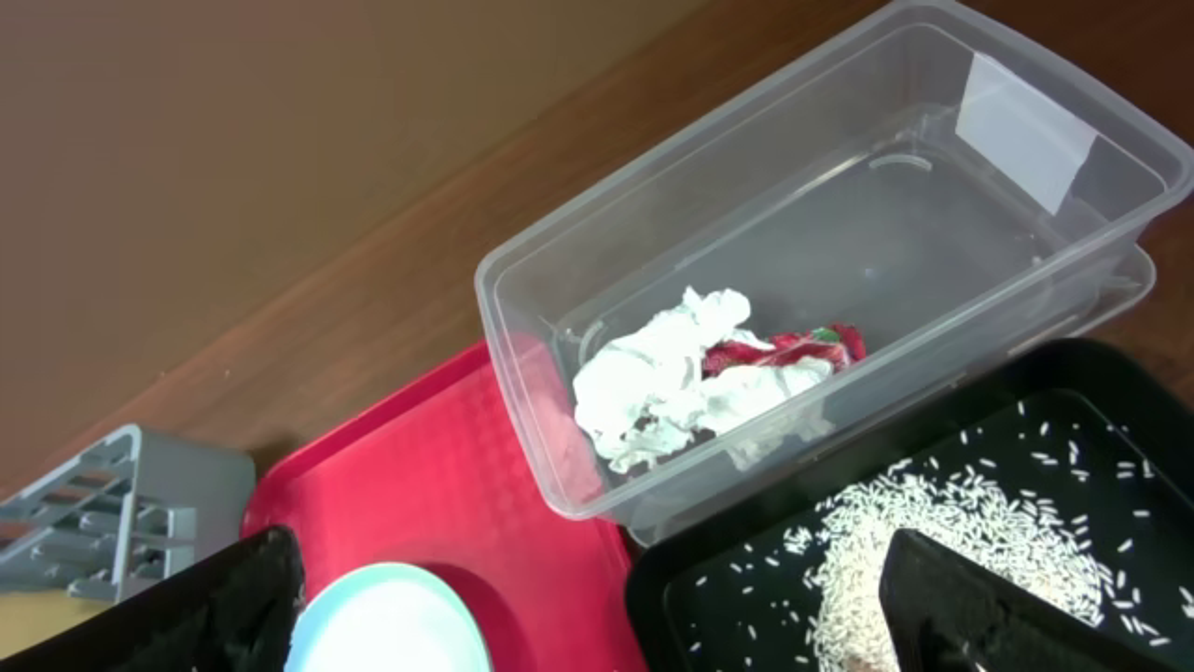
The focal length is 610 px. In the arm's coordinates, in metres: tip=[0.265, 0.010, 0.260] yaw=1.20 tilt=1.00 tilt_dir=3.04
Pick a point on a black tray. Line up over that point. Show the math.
Black tray: at (1079, 385)
Where the gripper would land: (795, 641)
Error right in the image ≈ 0.158 m
Error up in the image ≈ 0.114 m
Image right, in the arm's axes = (cos(yaw), sin(yaw)) = (cos(1.20), sin(1.20)) = (0.362, 0.932)
Image up, in the arm's axes = (-sin(yaw), cos(yaw)) = (-0.932, 0.362)
Move = error right × image right + error up × image up = 0.158 × (0.362, 0.932) + 0.114 × (-0.932, 0.362) = (-0.049, 0.189) m
New position = tip + move = (0.265, 0.010) + (-0.049, 0.189) = (0.216, 0.199) m
Length of the move = √((-0.049)² + 0.189²) = 0.195 m
Already lined up (within 0.02 m)? 0.195 ≥ 0.02, so no
